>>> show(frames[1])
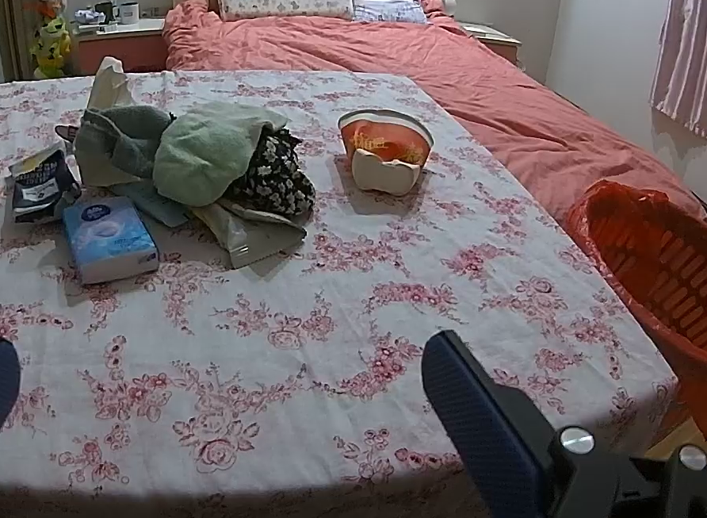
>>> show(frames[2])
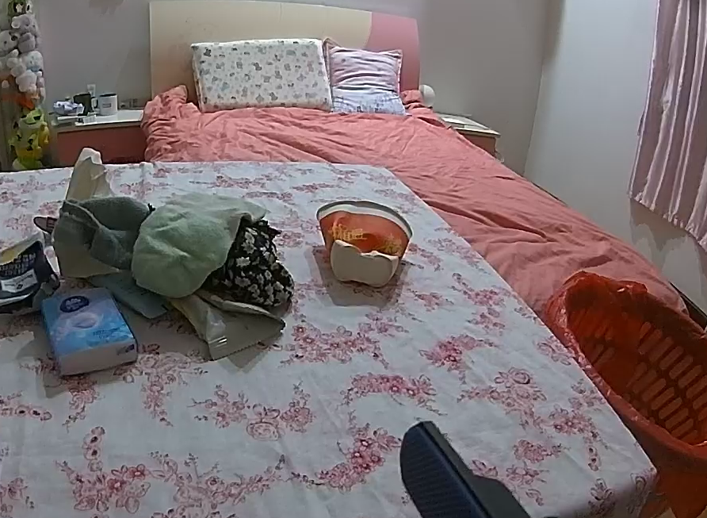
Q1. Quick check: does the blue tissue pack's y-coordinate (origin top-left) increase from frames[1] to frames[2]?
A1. Yes

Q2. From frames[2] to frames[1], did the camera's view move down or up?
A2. Down

